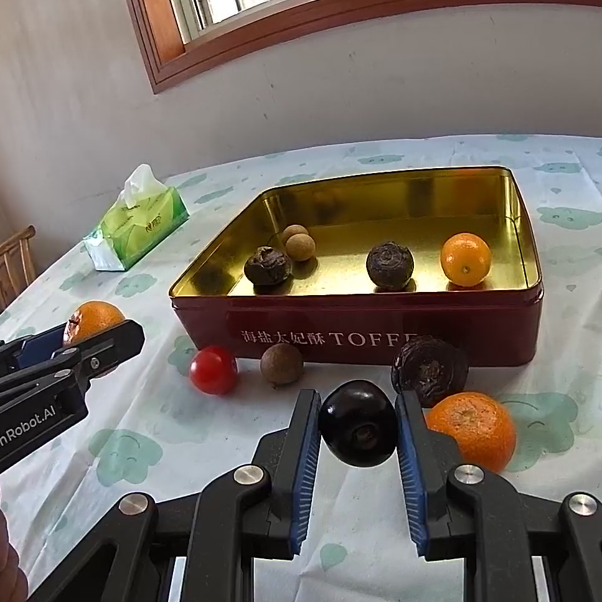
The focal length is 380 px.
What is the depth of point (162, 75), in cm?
75.7
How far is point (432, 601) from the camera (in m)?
0.12
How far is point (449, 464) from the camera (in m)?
0.08
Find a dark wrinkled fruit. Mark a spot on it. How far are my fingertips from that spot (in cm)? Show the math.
Where the fingertips would meet: at (360, 410), depth: about 12.9 cm
Dark wrinkled fruit: at (388, 261), depth: about 26.8 cm
Ahead = object depth - fingertip depth = 26.8 - 12.9 = 13.9 cm
Right of the fingertips: about 2.1 cm
Down from the fingertips: about -6.7 cm
Straight-line distance = sqrt(ahead^2 + right^2 + down^2) = sqrt(13.9^2 + 2.1^2 + (-6.7)^2) = 15.6 cm
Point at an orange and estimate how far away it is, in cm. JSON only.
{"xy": [482, 427], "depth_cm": 14.4}
